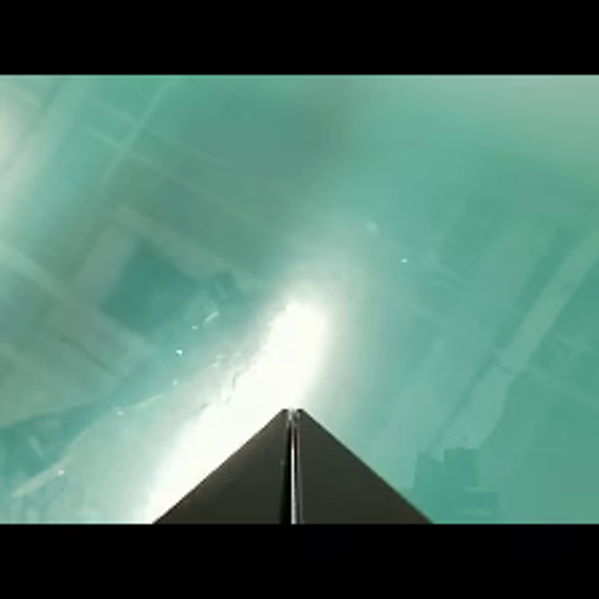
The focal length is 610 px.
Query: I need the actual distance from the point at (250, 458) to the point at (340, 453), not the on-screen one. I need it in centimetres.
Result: 2.0 centimeters
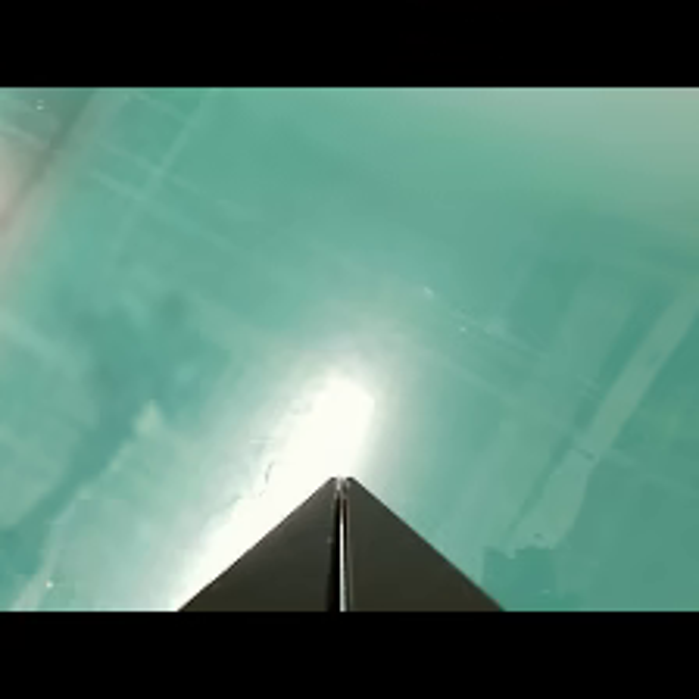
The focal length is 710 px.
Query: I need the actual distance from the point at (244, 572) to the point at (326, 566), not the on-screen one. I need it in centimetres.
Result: 2.0 centimeters
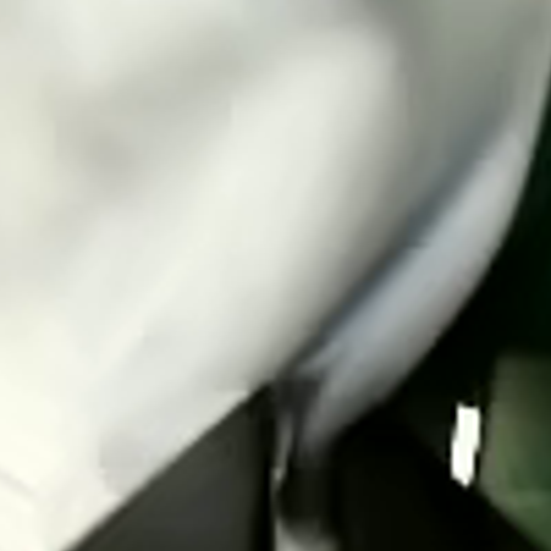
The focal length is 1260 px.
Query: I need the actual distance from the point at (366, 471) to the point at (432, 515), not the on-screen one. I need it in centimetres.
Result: 1.5 centimeters
